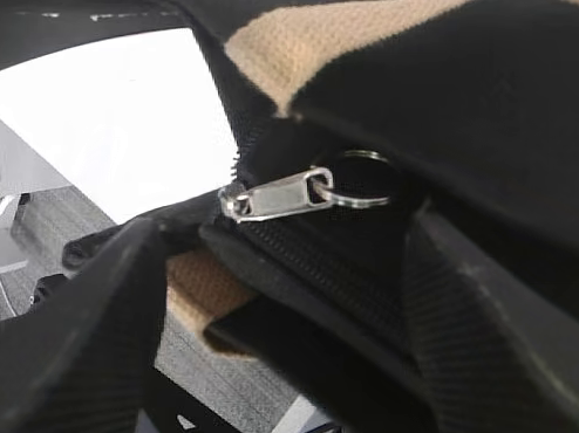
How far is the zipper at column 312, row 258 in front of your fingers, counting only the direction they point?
0.012 m.
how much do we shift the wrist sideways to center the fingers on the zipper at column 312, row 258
Right 0.007 m.
